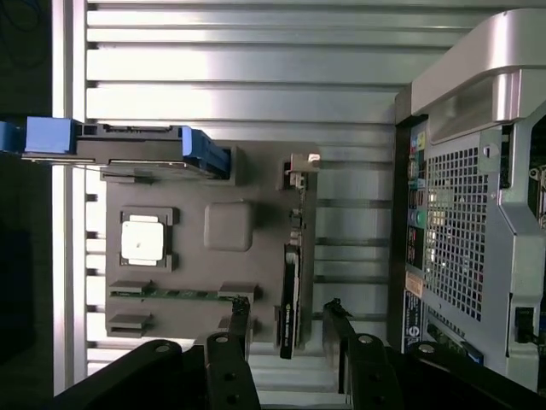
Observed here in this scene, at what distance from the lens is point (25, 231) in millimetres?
1255

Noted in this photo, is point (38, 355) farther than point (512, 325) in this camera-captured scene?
Yes

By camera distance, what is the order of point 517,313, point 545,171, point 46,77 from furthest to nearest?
1. point 46,77
2. point 545,171
3. point 517,313

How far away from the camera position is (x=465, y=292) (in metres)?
0.229

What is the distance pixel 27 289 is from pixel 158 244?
1.259m

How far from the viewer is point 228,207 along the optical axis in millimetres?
207

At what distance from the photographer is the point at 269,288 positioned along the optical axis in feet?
1.150

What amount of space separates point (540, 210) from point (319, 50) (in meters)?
0.269

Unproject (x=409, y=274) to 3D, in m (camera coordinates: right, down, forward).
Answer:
(0.132, 0.063, 0.323)

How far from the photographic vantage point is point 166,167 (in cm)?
21.3

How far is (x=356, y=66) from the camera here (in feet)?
1.126

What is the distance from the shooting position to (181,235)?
350 mm

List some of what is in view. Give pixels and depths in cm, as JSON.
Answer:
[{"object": "gpu", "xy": [289, 295], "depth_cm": 27.4}]

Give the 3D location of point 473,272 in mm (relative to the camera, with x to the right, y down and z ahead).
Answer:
(132, 42, 217)

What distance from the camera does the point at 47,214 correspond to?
1247 mm

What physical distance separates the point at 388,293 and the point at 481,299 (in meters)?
0.135

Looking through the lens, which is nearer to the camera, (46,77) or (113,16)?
(113,16)

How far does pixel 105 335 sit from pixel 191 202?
0.175m
